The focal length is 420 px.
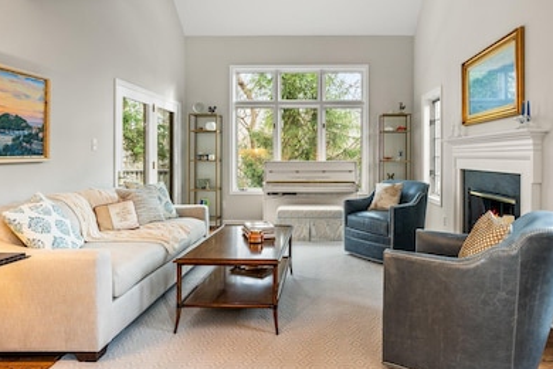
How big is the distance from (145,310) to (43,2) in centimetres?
260

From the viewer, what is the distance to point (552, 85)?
2722 millimetres

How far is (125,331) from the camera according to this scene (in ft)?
9.48

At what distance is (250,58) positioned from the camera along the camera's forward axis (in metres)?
6.70

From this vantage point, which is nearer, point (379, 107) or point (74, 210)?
point (74, 210)

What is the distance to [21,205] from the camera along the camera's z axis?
2902mm

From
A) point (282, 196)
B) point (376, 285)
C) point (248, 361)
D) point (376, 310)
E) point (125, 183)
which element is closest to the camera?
point (248, 361)

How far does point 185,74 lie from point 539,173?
5.43m

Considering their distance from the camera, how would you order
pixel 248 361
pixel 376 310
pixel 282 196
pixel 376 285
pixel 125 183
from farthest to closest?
1. pixel 282 196
2. pixel 125 183
3. pixel 376 285
4. pixel 376 310
5. pixel 248 361

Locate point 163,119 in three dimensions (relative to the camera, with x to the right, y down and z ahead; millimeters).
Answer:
(-1594, -940, 6143)

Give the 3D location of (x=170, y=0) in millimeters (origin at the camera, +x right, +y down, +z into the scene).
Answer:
(-1527, -2691, 6127)

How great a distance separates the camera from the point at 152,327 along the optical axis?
9.69 ft

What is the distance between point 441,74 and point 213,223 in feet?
13.1

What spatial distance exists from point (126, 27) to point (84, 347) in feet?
12.1

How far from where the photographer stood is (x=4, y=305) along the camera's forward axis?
2.48 meters

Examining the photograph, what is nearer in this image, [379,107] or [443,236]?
[443,236]

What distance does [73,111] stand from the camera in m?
4.00

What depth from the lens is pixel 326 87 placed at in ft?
22.0

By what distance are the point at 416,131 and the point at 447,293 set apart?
4.72m

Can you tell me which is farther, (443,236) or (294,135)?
(294,135)

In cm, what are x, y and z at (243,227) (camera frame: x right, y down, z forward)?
(-28, 37, 383)

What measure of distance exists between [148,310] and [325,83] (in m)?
4.60

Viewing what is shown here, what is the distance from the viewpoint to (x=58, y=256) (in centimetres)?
248
